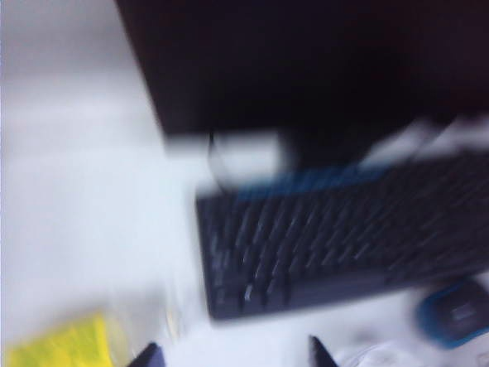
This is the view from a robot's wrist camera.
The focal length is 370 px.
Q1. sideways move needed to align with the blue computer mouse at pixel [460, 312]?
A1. About 194 mm to the right.

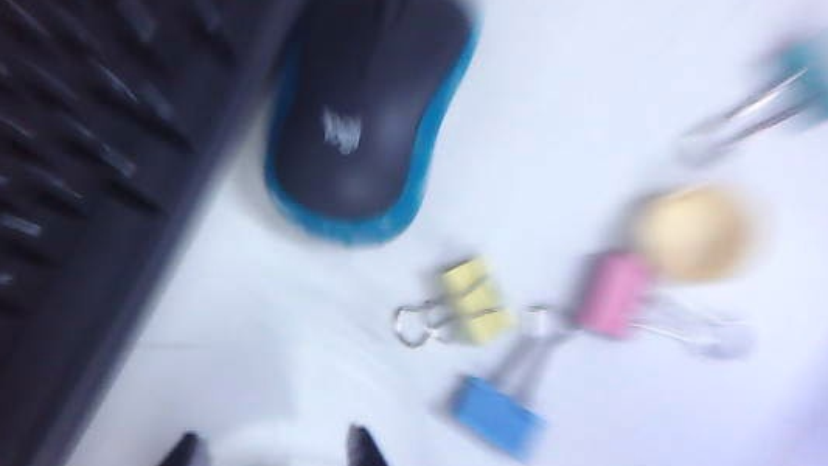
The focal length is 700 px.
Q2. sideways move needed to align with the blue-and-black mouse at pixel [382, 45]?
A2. About 18 mm to the right.

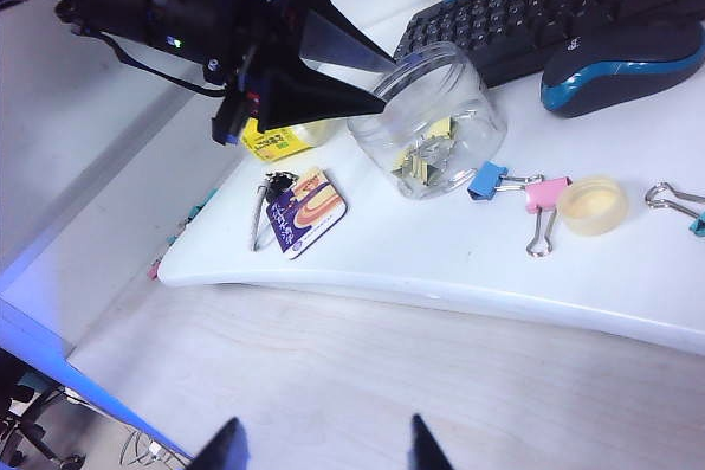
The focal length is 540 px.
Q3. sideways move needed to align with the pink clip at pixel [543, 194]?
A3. About 98 mm to the right.

